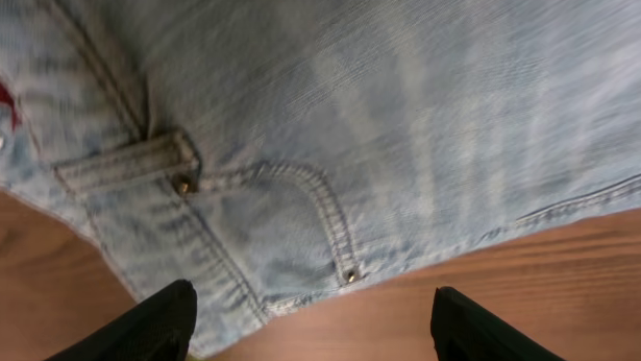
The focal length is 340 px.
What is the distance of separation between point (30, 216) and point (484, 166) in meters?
0.21

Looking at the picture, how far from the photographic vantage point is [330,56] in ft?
0.39

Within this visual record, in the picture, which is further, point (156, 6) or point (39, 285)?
point (39, 285)

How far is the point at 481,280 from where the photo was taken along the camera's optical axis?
0.21 meters

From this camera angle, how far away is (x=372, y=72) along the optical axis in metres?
0.12

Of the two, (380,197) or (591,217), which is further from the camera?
(591,217)

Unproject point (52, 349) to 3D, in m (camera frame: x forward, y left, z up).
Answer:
(0.226, 0.182, -0.114)

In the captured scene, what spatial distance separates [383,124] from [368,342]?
0.18 metres

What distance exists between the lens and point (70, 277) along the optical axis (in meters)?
0.18

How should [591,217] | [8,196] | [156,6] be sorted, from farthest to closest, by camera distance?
[591,217] → [8,196] → [156,6]

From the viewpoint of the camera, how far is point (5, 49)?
0.11m

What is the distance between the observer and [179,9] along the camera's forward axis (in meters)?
0.10

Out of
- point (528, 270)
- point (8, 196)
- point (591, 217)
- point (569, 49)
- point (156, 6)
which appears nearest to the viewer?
point (156, 6)

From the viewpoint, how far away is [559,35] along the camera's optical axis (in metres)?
0.12

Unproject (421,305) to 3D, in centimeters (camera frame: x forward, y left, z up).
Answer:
(22.5, -6.7, -8.3)

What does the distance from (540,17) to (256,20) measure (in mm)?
97

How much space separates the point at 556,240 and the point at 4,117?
0.27 meters

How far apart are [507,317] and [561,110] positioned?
168 millimetres

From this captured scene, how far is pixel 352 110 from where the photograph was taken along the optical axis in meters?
0.13

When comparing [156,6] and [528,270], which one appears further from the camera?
[528,270]

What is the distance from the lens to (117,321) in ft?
0.22

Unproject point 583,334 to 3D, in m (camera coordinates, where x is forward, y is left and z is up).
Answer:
(0.269, -0.209, -0.122)

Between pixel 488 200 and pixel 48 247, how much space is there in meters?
0.22
